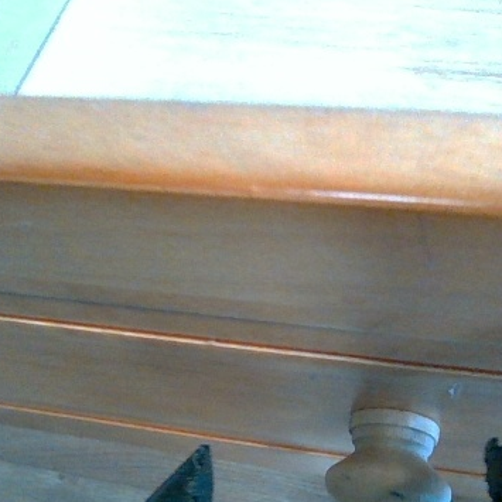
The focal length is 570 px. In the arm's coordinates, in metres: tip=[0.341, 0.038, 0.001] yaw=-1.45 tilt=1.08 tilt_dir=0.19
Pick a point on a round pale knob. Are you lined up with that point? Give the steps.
Round pale knob: pixel (392, 471)
Where the gripper would land, going straight down: (346, 474)
Error right in the picture ≈ 0.008 m
Error up in the picture ≈ -0.001 m
Picture right, in the arm's axes = (cos(yaw), sin(yaw)) = (cos(-1.45), sin(-1.45)) = (0.121, -0.993)
Picture up, in the arm's axes = (-sin(yaw), cos(yaw)) = (0.993, 0.121)
Move = error right · picture right + error up · picture up = 0.008 · (0.121, -0.993) + (-0.001) · (0.993, 0.121) = (0.000, -0.008) m
New position = tip + move = (0.341, 0.038) + (0.000, -0.008) = (0.341, 0.030) m
Distance to move = √(0.000² + (-0.008)²) = 0.008 m
Lined up (within 0.02 m)? 0.008 < 0.02, so yes
